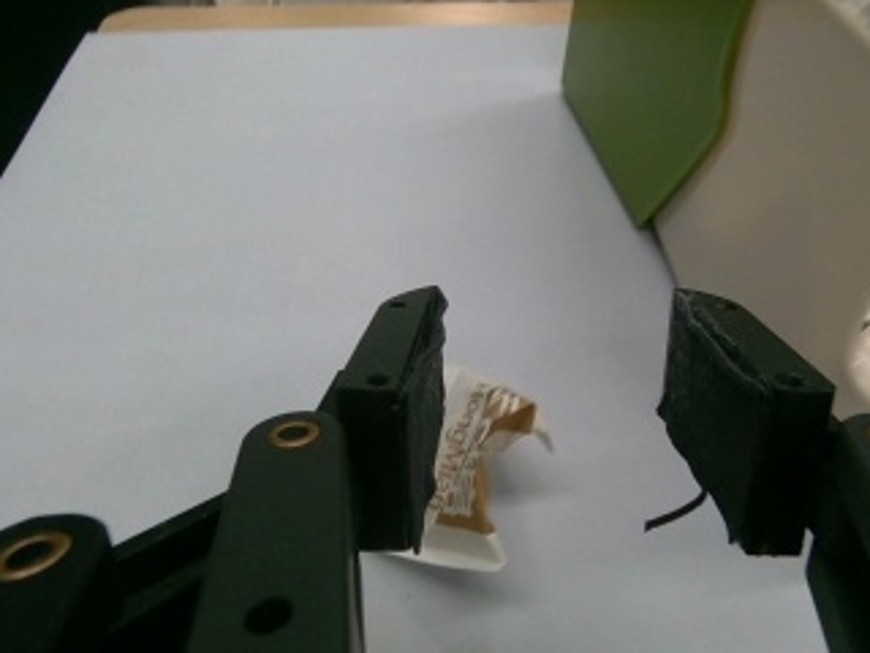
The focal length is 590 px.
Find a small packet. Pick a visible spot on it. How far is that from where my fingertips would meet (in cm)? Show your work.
Where the fingertips would meet: pixel (550, 337), depth: about 11.2 cm
Small packet: pixel (490, 414), depth: about 16.0 cm
Forward = object depth - fingertip depth = 16.0 - 11.2 = 4.8 cm
Right of the fingertips: about -1.2 cm
Down from the fingertips: about 2.2 cm
Straight-line distance = sqrt(forward^2 + right^2 + down^2) = sqrt(4.8^2 + (-1.2)^2 + 2.2^2) = 5.4 cm
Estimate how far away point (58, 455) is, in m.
0.172
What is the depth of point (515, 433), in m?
0.160
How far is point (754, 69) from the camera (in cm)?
16.8
